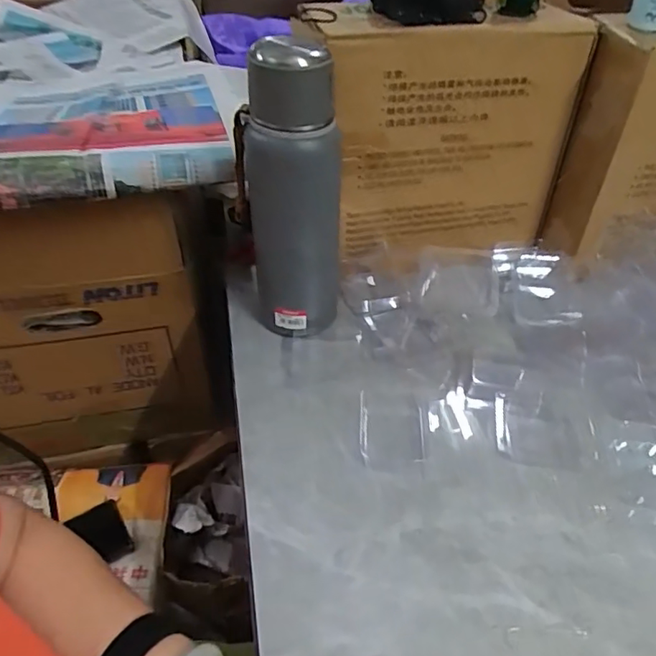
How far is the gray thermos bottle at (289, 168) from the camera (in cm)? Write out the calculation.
Endpoints: (289, 36), (289, 336)
Real size ≈ 27.2 cm
Size in pixels = 336 - 36 = 300 px
Focal length ≈ 550 px
Distance = focal length * real size / size in pixels = 550 * 27.2 / 300 = 49.9 cm
